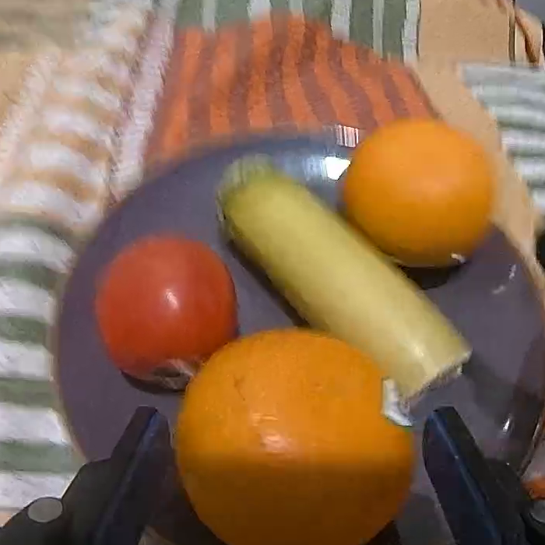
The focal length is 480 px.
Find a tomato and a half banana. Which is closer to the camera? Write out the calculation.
Tomato: pixel (167, 305), depth ~ 13.9 cm
Half banana: pixel (337, 278), depth ~ 16.3 cm
Depths: 13.9 < 16.3
Closer to the camera: tomato
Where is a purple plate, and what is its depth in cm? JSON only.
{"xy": [520, 336], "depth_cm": 17.8}
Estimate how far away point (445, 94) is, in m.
0.277
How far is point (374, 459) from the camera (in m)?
0.099
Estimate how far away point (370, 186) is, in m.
0.173
